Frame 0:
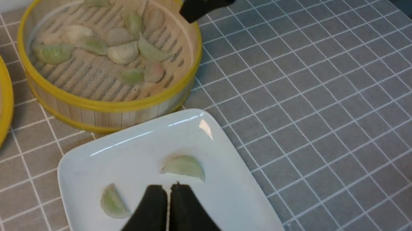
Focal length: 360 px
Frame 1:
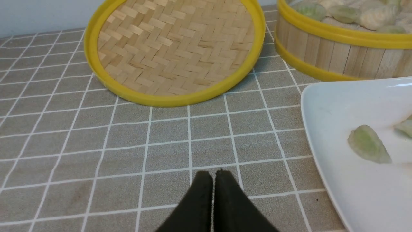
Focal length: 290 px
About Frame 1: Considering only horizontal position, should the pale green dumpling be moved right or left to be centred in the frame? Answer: left
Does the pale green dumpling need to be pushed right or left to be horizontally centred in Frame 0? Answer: right
